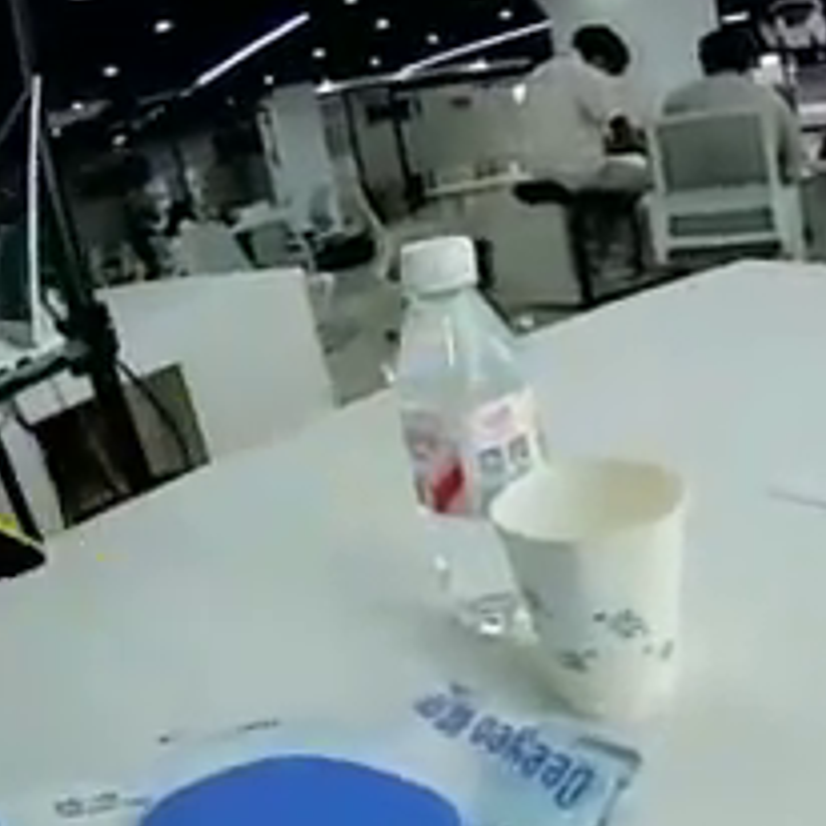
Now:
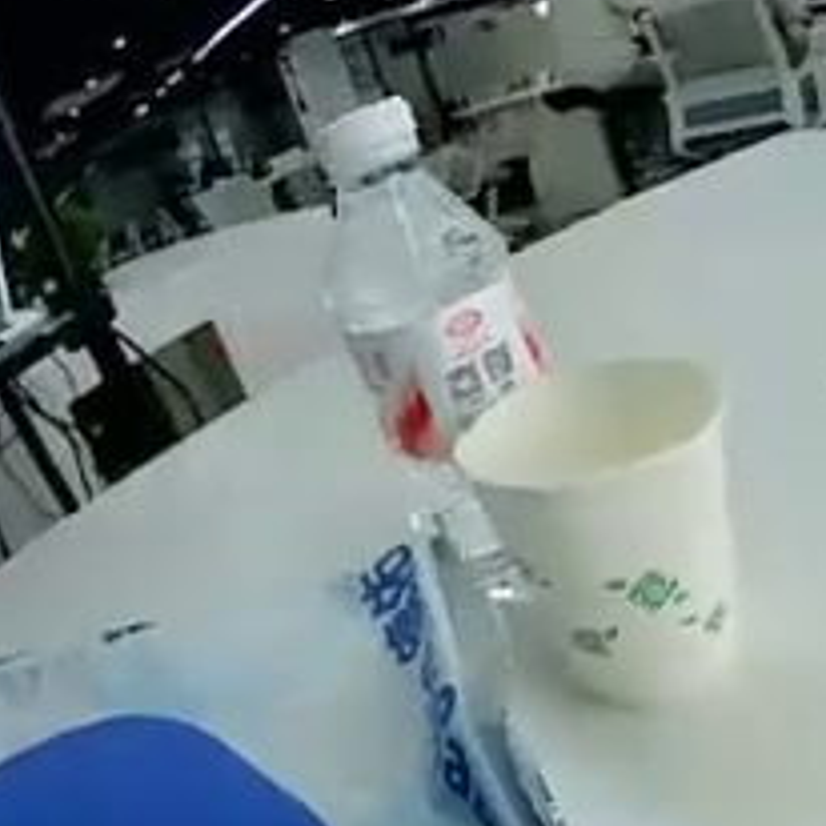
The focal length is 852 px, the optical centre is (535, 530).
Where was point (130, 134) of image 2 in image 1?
[105, 161]
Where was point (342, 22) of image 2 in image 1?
[326, 81]
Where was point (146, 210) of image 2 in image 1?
[110, 241]
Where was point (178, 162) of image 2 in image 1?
[145, 197]
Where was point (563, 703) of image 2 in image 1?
[540, 705]
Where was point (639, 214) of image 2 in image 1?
[614, 322]
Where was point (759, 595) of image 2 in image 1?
[698, 637]
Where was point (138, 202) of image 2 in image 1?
[103, 231]
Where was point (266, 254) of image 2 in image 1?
[244, 308]
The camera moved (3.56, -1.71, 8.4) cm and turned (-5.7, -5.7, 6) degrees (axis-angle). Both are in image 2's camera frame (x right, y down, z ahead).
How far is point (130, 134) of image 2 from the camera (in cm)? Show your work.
In image 1: (105, 161)
Lens distortion: too large to triangulate
Estimated depth: about 453.0 cm
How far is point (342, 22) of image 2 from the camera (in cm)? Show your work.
In image 1: (326, 81)
Lens distortion: too large to triangulate
Estimated depth: about 476.5 cm
